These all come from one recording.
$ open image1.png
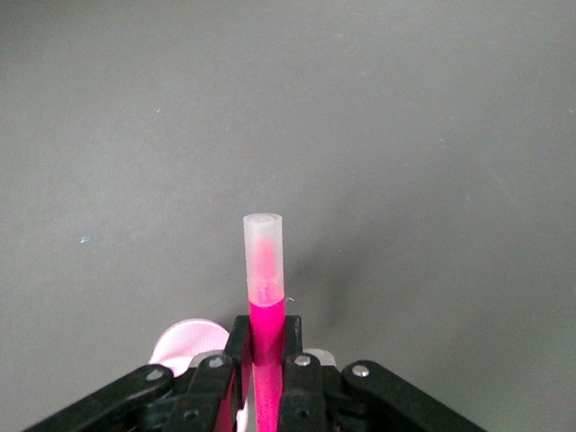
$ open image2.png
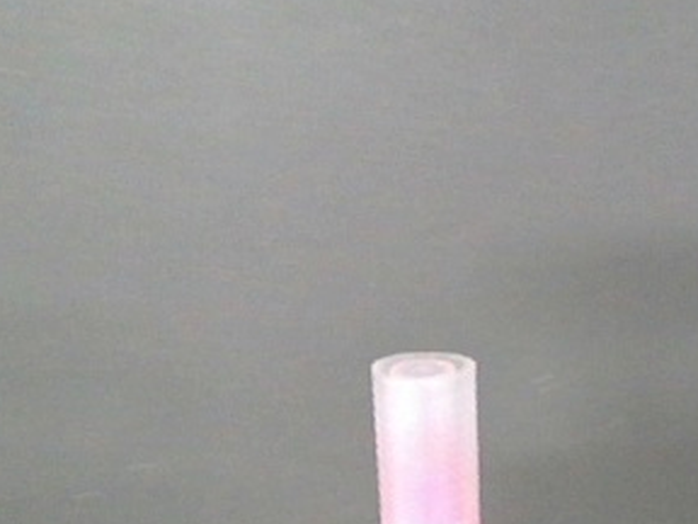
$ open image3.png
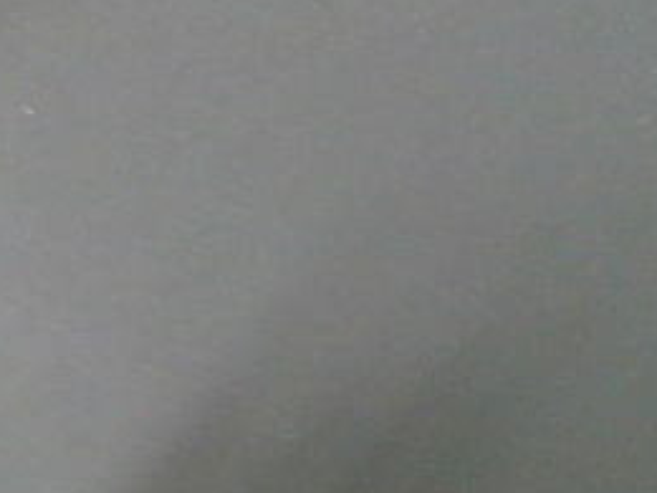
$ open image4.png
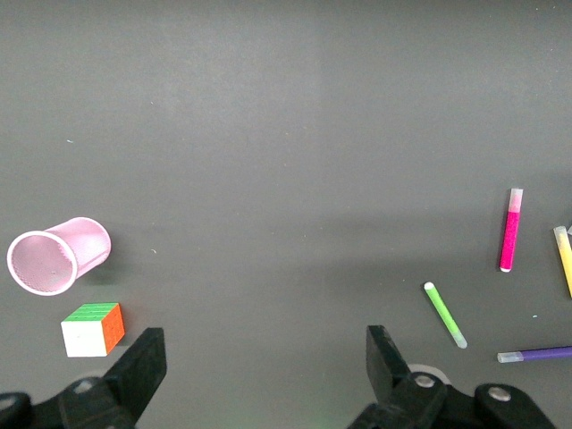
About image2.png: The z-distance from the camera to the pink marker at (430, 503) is 13 cm.
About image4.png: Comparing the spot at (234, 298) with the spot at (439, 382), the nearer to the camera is the spot at (439, 382).
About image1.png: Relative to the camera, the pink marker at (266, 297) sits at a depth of 14 cm.
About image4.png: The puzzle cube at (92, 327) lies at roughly 52 cm from the camera.
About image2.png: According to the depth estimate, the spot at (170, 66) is 35 cm from the camera.
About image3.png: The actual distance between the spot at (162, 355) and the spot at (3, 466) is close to 8 cm.
